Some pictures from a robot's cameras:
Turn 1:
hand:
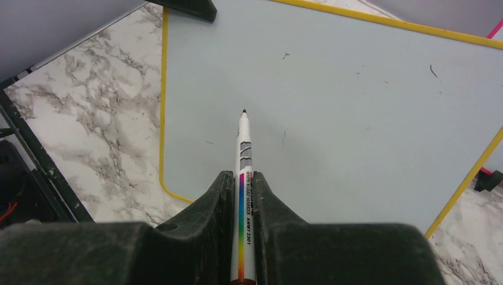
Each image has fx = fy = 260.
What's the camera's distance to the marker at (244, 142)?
16.4 cm.
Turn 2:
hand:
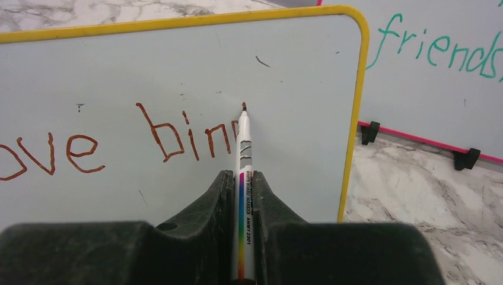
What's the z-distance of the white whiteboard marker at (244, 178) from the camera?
13.6 cm.
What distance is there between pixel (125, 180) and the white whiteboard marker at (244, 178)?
12.7 cm.
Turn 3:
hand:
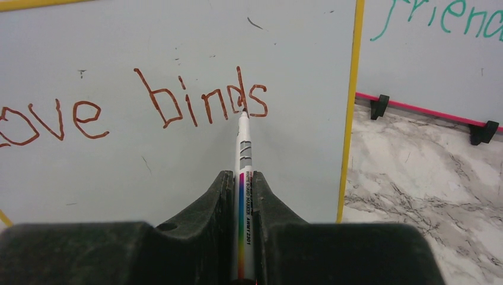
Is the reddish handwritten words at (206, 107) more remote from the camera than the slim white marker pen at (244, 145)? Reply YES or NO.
YES.
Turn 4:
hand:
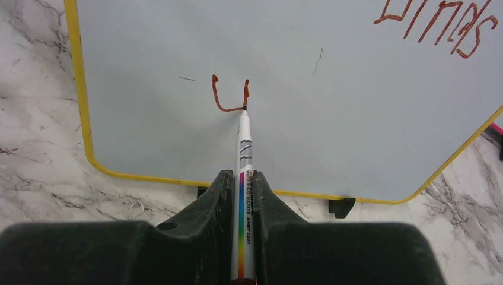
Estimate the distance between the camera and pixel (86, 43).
15.5 cm.
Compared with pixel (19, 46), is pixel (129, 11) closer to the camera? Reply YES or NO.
YES.
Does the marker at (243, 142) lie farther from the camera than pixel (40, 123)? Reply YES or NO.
NO.
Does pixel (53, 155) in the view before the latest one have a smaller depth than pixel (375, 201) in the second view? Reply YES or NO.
YES.
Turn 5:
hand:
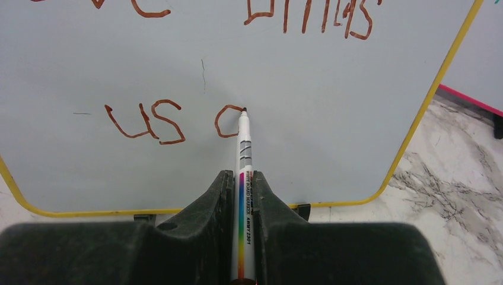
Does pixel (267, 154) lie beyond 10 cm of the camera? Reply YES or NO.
YES.
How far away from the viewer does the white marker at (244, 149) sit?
15.7 cm.
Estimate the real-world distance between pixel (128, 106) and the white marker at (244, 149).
9.4 cm.
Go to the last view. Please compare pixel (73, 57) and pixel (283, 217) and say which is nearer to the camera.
Pixel (283, 217).
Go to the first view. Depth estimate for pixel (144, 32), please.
57.5 cm.
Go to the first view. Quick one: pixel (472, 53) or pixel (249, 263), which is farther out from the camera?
Pixel (472, 53).
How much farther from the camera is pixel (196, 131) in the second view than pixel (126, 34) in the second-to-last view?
4.7 cm.
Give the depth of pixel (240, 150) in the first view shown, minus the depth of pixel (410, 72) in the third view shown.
-20.0 cm.
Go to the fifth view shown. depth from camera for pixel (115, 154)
20.5 cm.
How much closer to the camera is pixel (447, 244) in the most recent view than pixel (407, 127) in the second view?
7.3 cm.
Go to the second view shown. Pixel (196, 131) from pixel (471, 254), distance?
40.6 cm.
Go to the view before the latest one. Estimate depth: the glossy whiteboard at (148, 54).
16.3 cm.
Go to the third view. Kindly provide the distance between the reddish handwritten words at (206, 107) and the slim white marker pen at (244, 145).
6.9 cm.
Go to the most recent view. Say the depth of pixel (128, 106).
18.4 cm.
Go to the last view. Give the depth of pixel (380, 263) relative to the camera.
3.0 cm.
